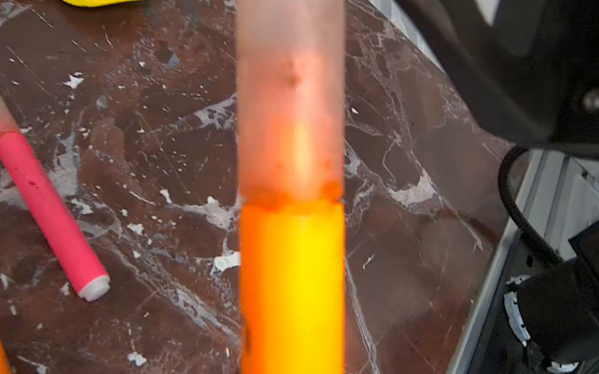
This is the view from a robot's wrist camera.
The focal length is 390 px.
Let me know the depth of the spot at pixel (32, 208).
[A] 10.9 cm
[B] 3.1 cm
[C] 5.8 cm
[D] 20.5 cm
D

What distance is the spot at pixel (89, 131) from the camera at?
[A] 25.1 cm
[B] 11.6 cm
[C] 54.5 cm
A

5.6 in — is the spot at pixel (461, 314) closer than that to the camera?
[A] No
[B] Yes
A

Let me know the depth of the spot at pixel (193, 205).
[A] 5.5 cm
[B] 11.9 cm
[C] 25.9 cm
C

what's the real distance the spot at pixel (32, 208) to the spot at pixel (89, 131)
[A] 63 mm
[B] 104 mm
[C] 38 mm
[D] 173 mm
A

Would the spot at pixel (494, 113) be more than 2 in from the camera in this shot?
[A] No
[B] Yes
B

